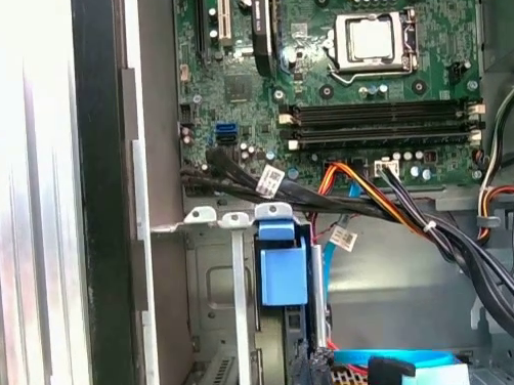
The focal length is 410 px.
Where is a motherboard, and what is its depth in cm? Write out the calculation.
Position in the image: (312, 66)
Edge pixels: (177, 76), (479, 76)
Size in pixels = 479 − 177 = 302 px
Real size ≈ 24.6 cm
Distance from the camera = focal length × real size / size in pixels = 410 × 24.6 / 302 = 33.4 cm
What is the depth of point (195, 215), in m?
0.192
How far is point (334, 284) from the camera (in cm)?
34.9
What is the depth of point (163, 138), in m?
0.283
